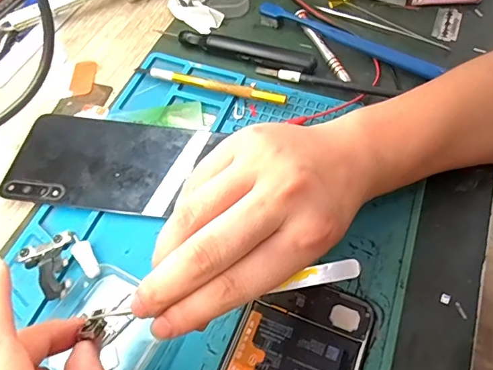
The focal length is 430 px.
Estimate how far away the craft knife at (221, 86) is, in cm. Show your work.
Opposite edges: (136, 70), (287, 100)
Actual span across the view ~ 12.6 cm
Apparent span = sqrt((287 - 136)**2 + (100 - 70)**2) = 154 px
Distance from the camera = focal length * actual span / apparent span = 430 * 12.6 / 154 = 35.2 cm
